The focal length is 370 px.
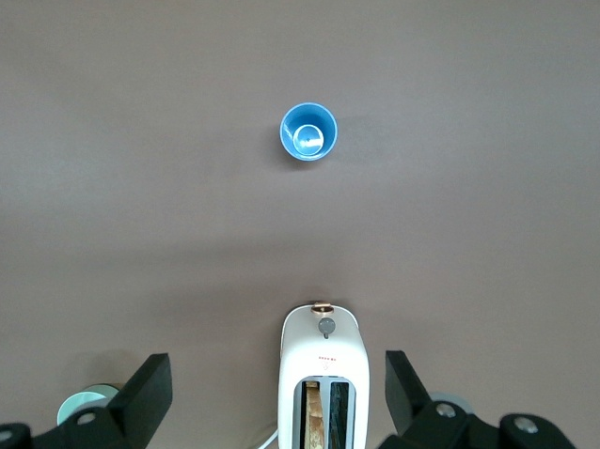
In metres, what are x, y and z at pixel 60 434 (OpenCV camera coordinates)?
(-0.067, 0.058, 0.100)

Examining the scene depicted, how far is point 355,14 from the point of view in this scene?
23.74 inches

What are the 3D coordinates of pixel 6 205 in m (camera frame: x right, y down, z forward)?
(-0.531, -0.035, 0.655)

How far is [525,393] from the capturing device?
2.221 ft

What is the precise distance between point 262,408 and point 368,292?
30.2 cm

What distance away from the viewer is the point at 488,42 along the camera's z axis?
0.603 metres

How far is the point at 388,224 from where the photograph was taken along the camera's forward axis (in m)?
0.644

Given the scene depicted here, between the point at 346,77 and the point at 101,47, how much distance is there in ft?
1.382

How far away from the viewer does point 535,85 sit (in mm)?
609

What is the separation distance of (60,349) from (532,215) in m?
0.905

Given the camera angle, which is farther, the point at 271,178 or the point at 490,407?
the point at 490,407

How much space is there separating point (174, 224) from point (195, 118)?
0.625 ft

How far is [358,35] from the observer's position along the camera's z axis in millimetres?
607

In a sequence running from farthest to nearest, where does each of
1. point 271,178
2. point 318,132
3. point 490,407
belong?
1. point 490,407
2. point 271,178
3. point 318,132

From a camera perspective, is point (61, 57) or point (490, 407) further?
point (490, 407)

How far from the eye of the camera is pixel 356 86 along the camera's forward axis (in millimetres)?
618

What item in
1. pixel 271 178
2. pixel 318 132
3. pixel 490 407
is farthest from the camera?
pixel 490 407

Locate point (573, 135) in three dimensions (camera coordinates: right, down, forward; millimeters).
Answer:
(470, -153, 618)

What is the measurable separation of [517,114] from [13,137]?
0.878 meters

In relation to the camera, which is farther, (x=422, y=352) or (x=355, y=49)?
(x=422, y=352)

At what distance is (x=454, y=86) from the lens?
2.011 ft

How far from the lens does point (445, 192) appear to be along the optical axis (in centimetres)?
63.5

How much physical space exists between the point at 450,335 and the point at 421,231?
20.4 centimetres
